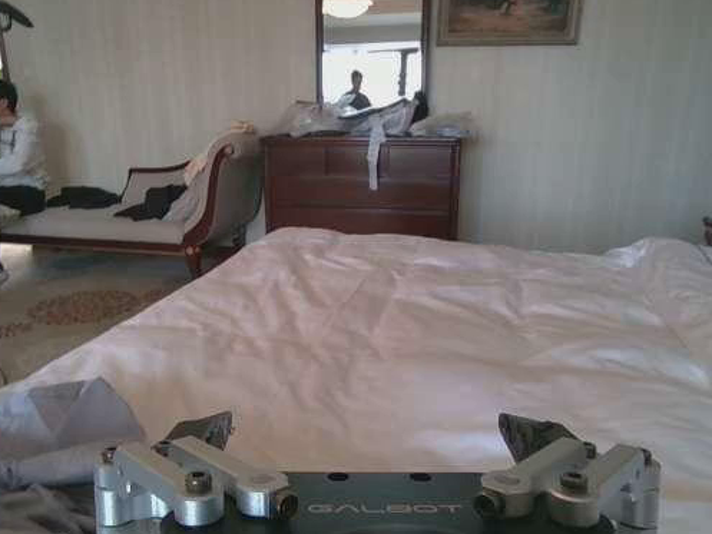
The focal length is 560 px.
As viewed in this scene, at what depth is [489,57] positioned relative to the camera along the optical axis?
3.45m

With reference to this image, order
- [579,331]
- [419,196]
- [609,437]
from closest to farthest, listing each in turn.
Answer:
[609,437] < [579,331] < [419,196]

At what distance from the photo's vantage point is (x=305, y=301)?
1214 millimetres

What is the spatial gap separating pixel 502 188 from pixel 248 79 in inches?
71.72

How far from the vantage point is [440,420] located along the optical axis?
2.491 ft

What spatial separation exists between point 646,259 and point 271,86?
2.86 metres

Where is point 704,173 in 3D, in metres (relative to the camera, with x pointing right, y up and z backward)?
(2.043, 0.545, -3.367)

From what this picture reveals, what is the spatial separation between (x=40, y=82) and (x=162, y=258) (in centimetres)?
160.9

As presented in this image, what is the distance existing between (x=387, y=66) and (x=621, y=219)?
5.676 feet

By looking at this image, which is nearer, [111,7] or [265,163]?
[265,163]

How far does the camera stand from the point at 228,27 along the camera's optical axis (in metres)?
3.74

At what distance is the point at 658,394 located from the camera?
80.1 centimetres

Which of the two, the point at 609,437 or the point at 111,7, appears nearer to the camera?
the point at 609,437

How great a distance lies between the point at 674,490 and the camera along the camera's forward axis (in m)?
0.61

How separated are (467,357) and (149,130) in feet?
12.13

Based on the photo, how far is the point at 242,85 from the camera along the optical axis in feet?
12.50

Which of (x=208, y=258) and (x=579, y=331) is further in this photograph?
(x=208, y=258)

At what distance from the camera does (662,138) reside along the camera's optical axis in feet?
11.04

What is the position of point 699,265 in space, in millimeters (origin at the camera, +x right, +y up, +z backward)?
(796, 2, -1318)

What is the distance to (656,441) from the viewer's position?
2.268 feet

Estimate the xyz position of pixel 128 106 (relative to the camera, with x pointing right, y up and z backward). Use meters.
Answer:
(-1.638, 1.153, -4.026)

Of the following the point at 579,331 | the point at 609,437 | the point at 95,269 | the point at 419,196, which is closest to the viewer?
the point at 609,437

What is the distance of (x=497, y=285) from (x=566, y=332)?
321mm
